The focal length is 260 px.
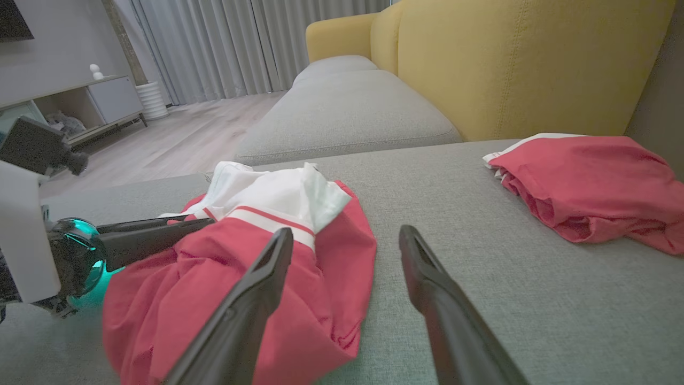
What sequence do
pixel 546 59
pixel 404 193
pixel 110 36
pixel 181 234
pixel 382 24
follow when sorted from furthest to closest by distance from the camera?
1. pixel 110 36
2. pixel 382 24
3. pixel 546 59
4. pixel 404 193
5. pixel 181 234

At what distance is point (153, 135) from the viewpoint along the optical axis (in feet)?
7.504

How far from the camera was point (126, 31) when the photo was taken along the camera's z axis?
2711 millimetres

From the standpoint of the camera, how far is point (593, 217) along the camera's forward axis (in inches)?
7.98

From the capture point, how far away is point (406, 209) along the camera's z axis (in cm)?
26.8

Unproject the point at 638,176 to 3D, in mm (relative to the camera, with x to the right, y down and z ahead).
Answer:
(276, -35, 232)

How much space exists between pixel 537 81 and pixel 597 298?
466 millimetres

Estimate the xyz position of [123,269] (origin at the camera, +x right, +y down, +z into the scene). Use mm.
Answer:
(-157, 40, 185)

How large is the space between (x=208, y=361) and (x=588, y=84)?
69.7cm

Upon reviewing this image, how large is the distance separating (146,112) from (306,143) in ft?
10.131

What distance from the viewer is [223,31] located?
3044 mm

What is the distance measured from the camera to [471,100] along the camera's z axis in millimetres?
595

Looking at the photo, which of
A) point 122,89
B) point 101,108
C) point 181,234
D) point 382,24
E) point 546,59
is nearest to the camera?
point 181,234

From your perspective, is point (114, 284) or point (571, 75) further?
point (571, 75)

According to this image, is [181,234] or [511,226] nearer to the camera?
[181,234]

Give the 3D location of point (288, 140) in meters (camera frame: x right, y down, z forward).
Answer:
(-0.126, -0.171, 0.618)

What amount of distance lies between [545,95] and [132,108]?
123.87 inches

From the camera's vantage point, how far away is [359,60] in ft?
6.402

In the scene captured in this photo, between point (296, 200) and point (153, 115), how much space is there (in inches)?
136.32

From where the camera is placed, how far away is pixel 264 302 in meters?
0.081

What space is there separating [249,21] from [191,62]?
89.2 cm

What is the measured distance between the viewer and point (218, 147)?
5.785 feet

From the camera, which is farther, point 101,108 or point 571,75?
point 101,108
